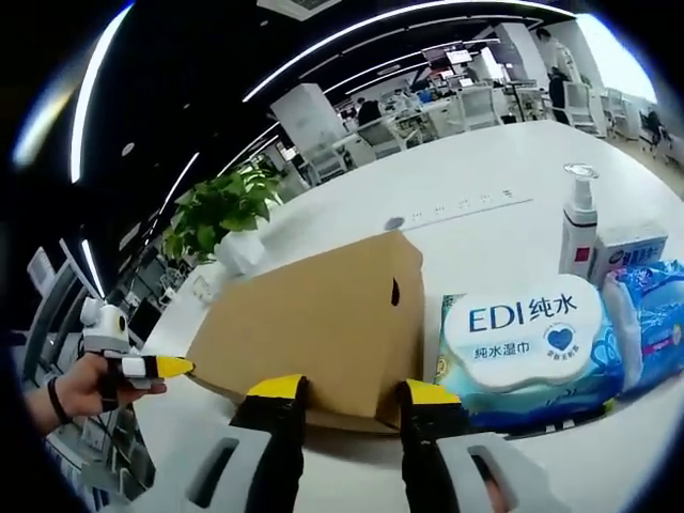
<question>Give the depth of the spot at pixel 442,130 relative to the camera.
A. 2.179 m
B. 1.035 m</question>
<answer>A.</answer>
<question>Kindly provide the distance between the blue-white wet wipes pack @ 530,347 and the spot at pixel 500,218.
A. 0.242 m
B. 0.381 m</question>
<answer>A.</answer>
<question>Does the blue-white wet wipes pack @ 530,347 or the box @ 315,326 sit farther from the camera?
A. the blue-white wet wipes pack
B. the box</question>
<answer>B.</answer>
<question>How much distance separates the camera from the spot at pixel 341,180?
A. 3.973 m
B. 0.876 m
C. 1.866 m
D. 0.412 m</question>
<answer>B.</answer>
